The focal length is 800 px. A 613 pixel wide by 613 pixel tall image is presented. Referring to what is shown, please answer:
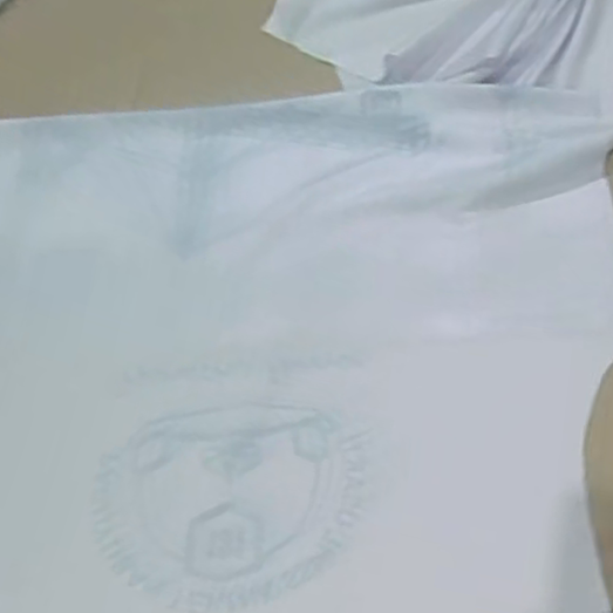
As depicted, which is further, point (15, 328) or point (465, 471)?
point (15, 328)

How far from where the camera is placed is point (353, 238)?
2.031 ft

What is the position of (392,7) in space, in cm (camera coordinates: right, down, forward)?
(8.0, -27.4, 73.5)

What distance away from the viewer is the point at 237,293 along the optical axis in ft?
2.00

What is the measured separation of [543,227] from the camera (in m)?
0.60

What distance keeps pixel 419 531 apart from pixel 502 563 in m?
0.06

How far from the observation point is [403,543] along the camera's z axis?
492 millimetres

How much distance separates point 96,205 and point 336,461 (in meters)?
0.30

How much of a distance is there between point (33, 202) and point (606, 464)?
1.589 ft

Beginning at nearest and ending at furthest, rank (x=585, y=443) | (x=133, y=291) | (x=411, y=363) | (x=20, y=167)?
(x=585, y=443) → (x=411, y=363) → (x=133, y=291) → (x=20, y=167)

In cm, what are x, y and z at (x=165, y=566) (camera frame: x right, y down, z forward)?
(-8.6, 16.2, 50.8)

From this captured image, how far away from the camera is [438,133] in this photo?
2.110ft

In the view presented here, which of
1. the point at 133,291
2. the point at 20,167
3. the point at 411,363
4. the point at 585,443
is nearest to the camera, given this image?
the point at 585,443

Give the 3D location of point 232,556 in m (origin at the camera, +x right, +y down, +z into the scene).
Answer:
(-0.045, 0.157, 0.507)

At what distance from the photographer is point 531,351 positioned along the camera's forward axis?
549mm

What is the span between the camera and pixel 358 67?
711 millimetres

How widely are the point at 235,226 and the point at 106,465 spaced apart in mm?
208

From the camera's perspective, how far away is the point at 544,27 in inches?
26.91

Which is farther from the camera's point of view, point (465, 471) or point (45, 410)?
point (45, 410)

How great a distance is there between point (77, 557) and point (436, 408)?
0.813 feet

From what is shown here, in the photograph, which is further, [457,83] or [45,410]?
[457,83]

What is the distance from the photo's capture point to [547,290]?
572 millimetres

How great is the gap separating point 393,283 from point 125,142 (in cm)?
27.1
